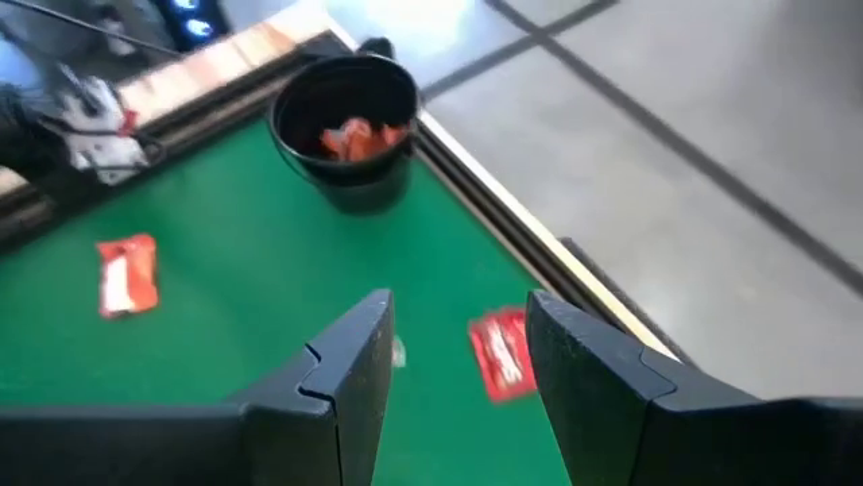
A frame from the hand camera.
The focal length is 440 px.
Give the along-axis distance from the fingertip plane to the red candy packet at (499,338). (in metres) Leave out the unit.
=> 0.262
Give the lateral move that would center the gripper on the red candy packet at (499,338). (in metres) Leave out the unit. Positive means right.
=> +0.056
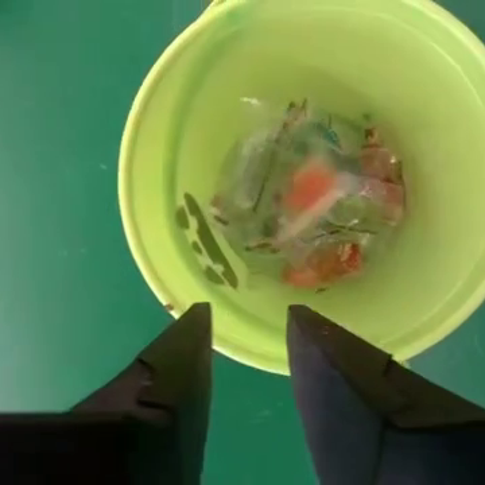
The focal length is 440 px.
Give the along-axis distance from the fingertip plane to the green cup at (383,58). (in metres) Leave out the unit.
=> 0.103
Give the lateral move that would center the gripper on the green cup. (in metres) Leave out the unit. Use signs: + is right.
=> +0.062
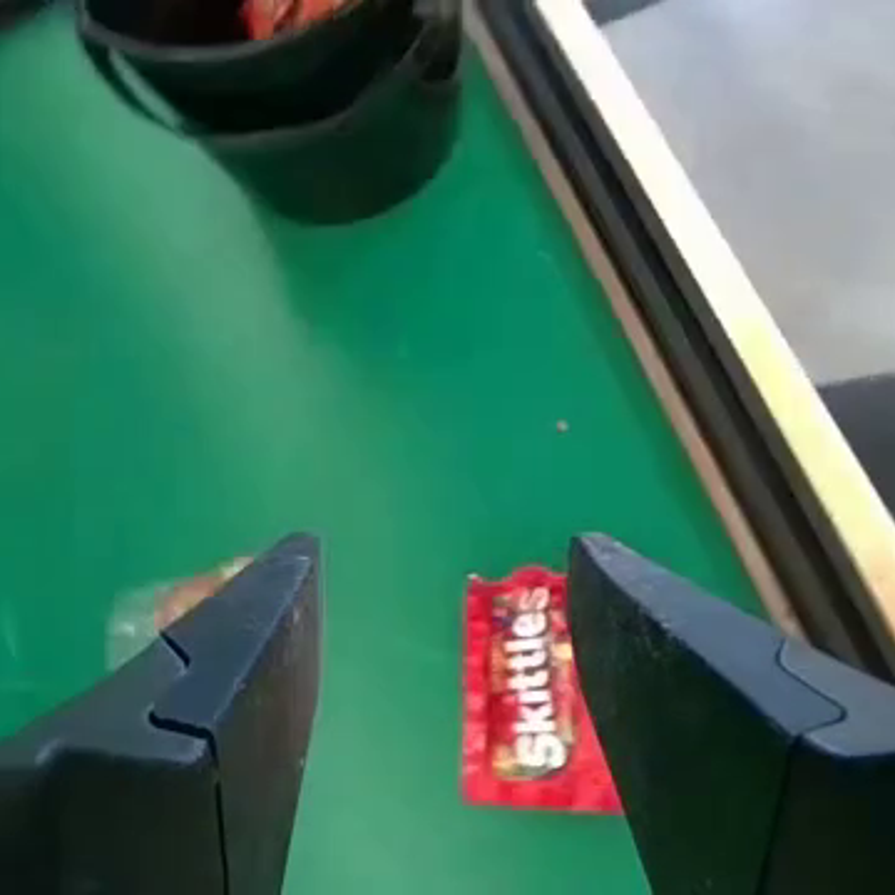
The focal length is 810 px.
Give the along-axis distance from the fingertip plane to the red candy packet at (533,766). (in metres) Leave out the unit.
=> 0.112
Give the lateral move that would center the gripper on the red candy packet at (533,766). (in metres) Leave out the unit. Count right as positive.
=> +0.036
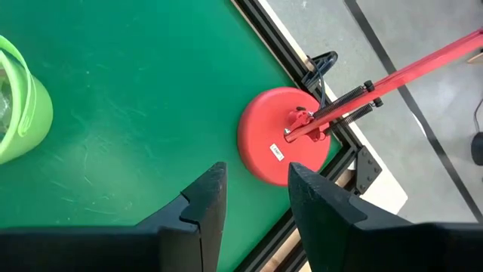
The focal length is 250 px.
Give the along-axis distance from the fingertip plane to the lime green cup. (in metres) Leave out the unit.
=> 0.096
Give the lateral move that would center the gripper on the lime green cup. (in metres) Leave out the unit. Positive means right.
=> -0.180
